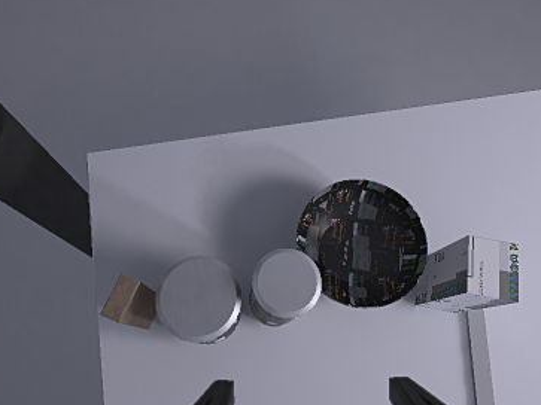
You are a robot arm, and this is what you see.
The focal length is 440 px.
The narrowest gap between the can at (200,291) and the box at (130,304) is 1.5 centimeters.
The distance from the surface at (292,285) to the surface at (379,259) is 17.3 centimeters.
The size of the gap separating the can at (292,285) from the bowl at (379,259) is 0.7 centimeters.
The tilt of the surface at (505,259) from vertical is 90 deg.
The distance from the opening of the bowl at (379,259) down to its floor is 4.4 centimeters.
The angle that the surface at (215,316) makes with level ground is 0 deg.
